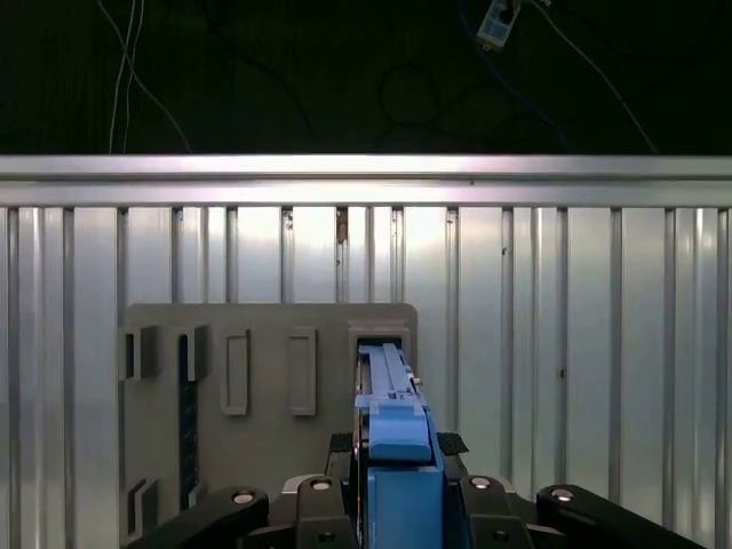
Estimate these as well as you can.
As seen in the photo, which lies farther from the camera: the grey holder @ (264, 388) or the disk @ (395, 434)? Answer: Farther: the grey holder
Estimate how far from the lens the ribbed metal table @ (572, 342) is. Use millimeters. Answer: Somewhere near 329 millimeters.
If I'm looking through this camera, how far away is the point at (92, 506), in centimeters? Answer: Maybe 32.9 centimeters.
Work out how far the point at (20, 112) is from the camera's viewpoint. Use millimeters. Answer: The depth is 1163 millimeters.
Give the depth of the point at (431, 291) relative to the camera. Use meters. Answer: The point at (431, 291) sits about 0.329 meters away.
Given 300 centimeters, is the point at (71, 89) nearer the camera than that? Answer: yes
